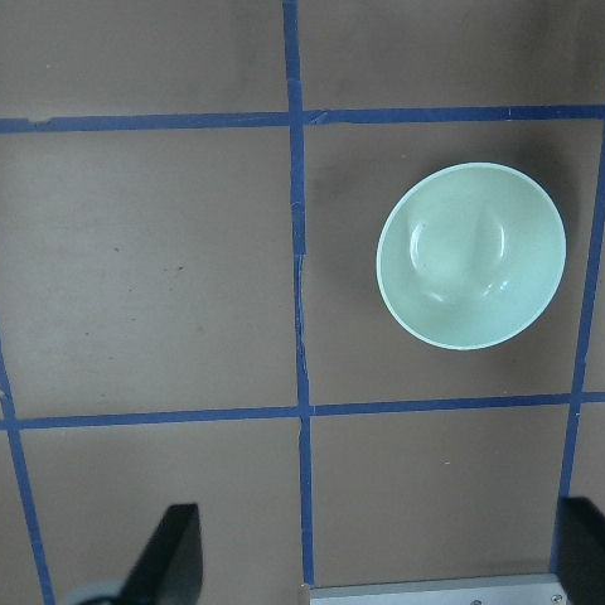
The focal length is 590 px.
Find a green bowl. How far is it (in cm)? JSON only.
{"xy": [470, 251], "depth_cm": 46.4}
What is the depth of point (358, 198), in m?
0.453
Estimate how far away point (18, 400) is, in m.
0.489
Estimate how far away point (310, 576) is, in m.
0.564
